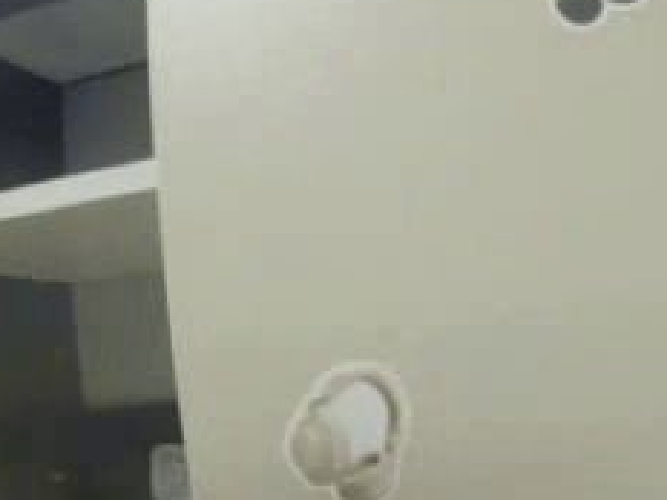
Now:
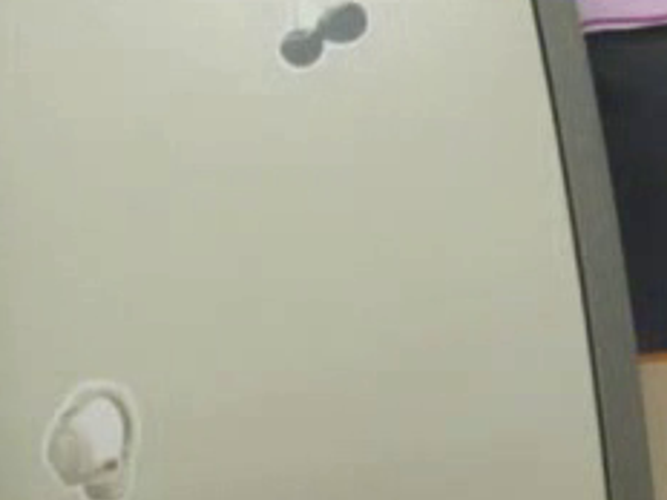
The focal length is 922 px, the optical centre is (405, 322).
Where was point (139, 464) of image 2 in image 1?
[404, 456]
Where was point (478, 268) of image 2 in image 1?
out of view
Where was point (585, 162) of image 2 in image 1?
out of view
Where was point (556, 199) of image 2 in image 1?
out of view
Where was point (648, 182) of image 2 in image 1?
out of view
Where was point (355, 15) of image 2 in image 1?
out of view
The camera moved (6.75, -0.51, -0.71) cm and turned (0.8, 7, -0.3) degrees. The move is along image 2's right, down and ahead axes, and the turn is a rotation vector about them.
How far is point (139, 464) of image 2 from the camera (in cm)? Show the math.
Match in image 1: (404, 456)
Lens distortion: too large to triangulate
Depth ≈ 36.7 cm
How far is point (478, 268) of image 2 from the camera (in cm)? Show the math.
Match in image 1: out of view, so can't triangulate
Depth ≈ 35.3 cm
